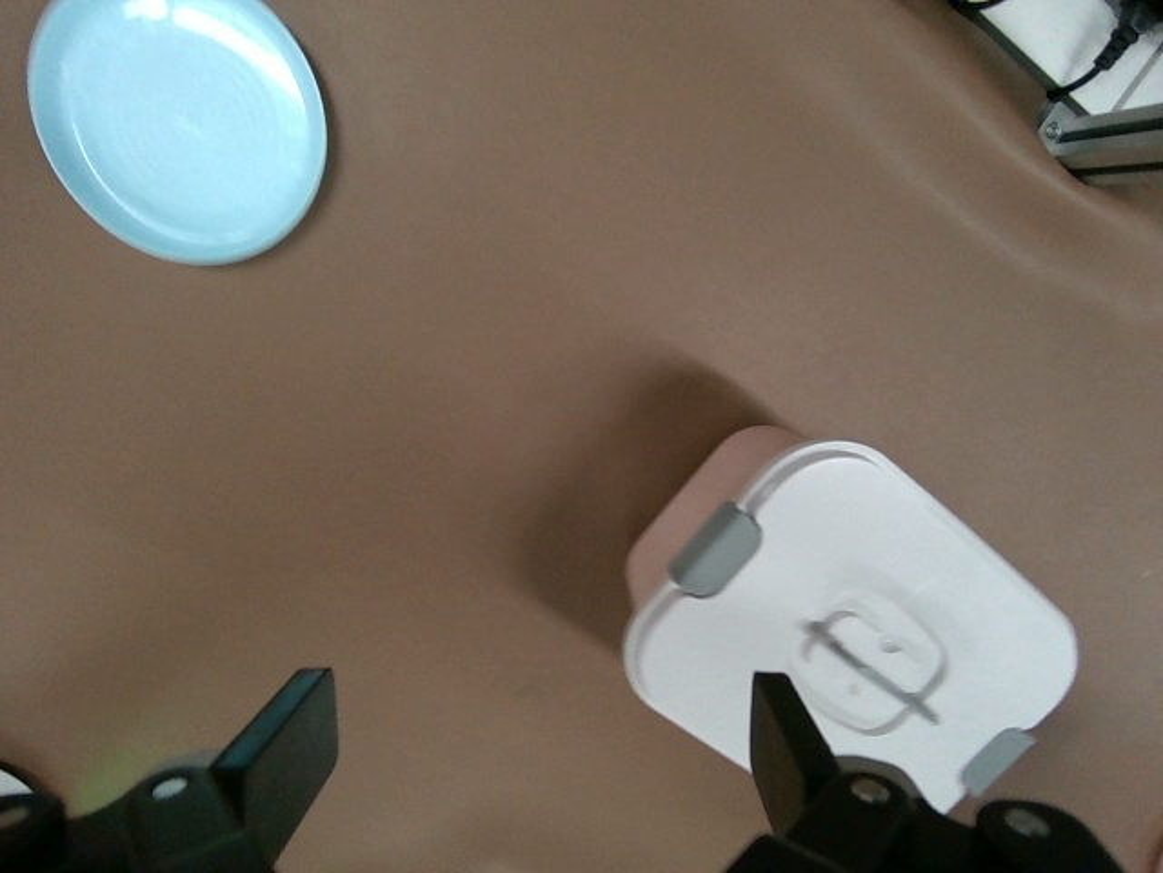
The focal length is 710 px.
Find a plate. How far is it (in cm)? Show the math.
Pixel: (178, 119)
Endpoints: (37, 132), (326, 132)
Span in pixels = 326 - 37 = 289 px
Actual span ≈ 18.6 cm
Distance from the camera = focal length * actual span / span in pixels = 710 * 18.6 / 289 = 45.7 cm
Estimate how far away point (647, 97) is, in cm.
52.2
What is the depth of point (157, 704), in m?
0.612
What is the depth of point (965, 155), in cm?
56.7
